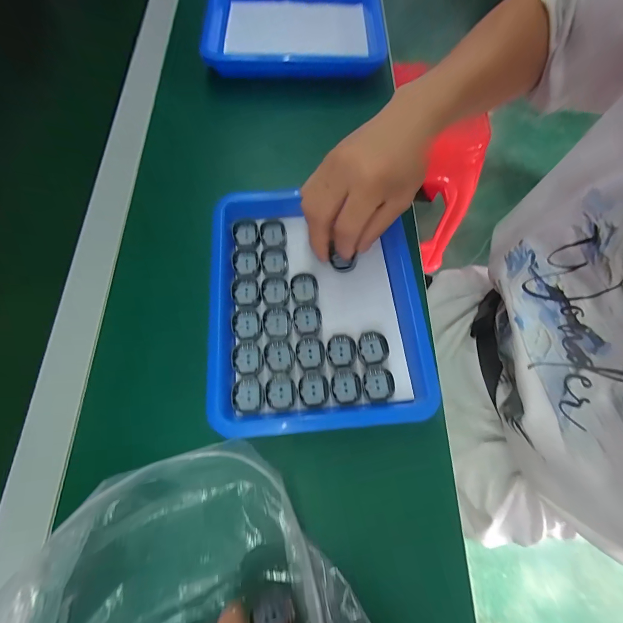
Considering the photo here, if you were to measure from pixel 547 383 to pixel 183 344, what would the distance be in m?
0.52

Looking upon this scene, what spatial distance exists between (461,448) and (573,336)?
0.16 meters

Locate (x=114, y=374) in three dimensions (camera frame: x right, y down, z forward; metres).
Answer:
(-0.306, 0.097, 0.493)

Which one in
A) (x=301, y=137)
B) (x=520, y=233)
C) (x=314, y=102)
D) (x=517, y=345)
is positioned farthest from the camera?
(x=301, y=137)

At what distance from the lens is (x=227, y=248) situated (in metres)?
0.30

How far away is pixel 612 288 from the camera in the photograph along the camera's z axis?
0.21m

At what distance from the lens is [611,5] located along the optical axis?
235 millimetres

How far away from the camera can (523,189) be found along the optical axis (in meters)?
1.32

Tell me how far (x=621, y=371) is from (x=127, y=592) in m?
0.35

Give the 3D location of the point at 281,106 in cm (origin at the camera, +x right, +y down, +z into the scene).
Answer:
(-3.7, -25.3, 39.1)

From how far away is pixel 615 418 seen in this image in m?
0.20

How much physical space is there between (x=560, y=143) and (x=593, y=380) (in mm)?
1477

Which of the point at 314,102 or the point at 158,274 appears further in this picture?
the point at 158,274

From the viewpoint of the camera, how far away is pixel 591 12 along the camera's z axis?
0.25 metres

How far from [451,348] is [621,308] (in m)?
0.17

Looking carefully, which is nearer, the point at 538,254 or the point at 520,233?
the point at 538,254

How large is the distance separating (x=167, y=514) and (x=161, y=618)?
0.194ft

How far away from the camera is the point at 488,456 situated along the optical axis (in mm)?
322

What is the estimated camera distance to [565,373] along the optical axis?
0.778 ft

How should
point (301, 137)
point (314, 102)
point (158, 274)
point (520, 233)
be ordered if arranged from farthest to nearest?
1. point (158, 274)
2. point (301, 137)
3. point (314, 102)
4. point (520, 233)

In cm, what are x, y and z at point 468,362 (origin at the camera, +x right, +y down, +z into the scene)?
(17.3, 5.7, 35.0)

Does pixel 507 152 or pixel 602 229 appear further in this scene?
pixel 507 152

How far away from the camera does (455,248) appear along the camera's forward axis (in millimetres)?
1422
